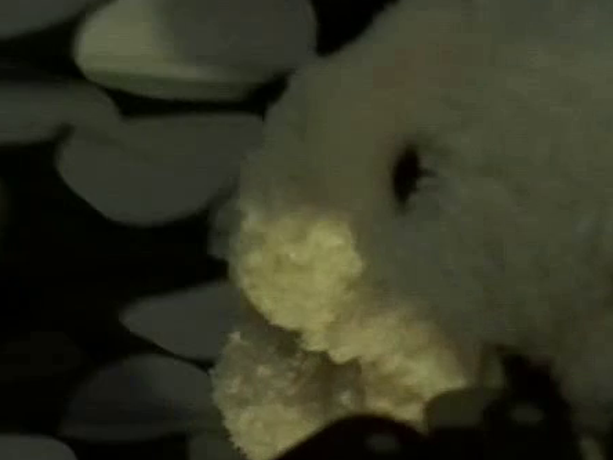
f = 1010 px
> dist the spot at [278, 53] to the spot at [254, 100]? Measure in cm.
2.2cm.
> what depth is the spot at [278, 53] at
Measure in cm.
38.8cm.
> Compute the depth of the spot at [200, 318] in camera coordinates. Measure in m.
0.459m.
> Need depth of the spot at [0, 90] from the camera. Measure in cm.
36.8cm.
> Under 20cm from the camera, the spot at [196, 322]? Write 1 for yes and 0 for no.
0
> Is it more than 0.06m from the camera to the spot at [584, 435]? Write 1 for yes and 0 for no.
1
